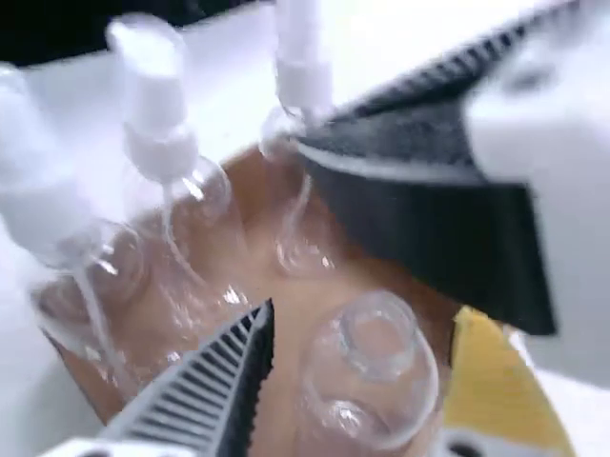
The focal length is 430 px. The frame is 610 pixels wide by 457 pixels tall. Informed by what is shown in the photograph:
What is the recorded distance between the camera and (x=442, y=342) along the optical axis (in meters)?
0.229

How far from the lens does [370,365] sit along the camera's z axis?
21.9 centimetres

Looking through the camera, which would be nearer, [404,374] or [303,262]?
[404,374]

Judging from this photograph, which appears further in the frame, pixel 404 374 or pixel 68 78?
pixel 68 78

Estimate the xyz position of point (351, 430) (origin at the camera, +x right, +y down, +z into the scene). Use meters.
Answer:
(0.021, 0.094, 0.202)

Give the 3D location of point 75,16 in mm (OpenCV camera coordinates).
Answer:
(-247, -228, 461)

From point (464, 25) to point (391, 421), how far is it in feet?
1.305

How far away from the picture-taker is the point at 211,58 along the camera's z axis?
39.2 cm

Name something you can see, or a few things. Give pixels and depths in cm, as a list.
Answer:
- uncapped bottle (375,367): 21.8 cm

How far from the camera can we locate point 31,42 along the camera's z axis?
0.466 meters

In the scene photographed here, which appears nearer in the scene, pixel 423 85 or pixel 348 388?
pixel 423 85

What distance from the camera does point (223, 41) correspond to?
0.409 metres

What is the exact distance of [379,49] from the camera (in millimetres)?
408

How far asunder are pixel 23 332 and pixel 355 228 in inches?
8.78

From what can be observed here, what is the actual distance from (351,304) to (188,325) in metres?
0.089

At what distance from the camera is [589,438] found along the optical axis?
0.203 metres

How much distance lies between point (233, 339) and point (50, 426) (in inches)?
6.08

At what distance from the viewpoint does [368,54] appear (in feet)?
1.317
